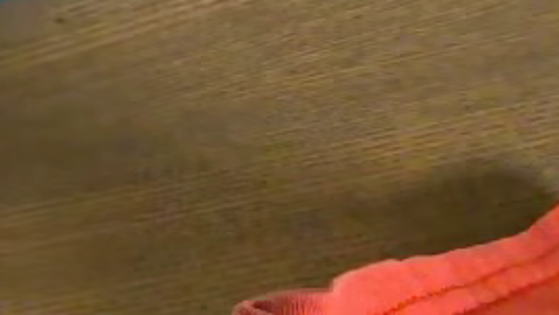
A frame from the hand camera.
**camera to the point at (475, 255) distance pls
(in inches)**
Depth: 7.7 in.

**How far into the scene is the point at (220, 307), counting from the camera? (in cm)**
Close to 21.8 cm.

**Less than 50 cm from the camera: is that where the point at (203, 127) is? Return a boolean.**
True

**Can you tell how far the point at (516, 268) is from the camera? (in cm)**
The point at (516, 268) sits about 19.6 cm away.

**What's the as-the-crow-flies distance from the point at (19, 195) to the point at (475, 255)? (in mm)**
I'd say 154 mm.

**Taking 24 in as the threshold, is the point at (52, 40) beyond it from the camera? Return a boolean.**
False

